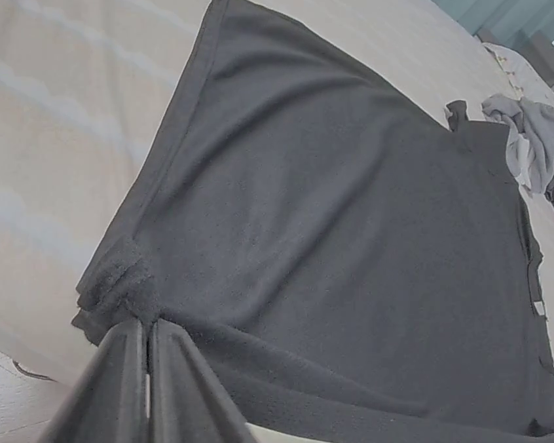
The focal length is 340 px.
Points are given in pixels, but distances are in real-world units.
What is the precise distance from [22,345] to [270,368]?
142 mm

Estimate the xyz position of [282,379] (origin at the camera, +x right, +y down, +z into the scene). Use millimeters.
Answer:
(7, 84, 186)

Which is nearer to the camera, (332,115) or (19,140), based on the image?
(19,140)

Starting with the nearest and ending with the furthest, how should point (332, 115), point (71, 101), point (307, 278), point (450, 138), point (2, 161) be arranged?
point (2, 161) < point (71, 101) < point (307, 278) < point (332, 115) < point (450, 138)

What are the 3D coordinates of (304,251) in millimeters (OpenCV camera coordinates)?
(19, 20, 239)

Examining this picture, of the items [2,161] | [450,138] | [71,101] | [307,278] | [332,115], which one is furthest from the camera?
[450,138]

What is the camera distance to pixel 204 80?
0.246 metres

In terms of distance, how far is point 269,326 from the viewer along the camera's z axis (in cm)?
20.2

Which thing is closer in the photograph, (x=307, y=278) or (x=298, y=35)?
(x=307, y=278)

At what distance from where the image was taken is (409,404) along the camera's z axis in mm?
231

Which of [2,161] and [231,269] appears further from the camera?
[231,269]

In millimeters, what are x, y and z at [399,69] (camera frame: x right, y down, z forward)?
(206, -226, 521)

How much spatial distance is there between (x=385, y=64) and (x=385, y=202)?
282mm

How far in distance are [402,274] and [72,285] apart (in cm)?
25.2

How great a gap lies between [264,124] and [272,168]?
1.58 inches

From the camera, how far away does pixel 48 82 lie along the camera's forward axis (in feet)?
0.558

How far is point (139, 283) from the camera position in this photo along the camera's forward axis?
97 millimetres

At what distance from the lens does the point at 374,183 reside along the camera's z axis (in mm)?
320

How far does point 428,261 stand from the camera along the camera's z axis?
32.8cm

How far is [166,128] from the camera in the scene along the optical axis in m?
0.211

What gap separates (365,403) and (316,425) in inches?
1.44

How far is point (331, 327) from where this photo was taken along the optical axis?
22.0cm

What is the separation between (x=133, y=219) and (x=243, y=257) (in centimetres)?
7.1
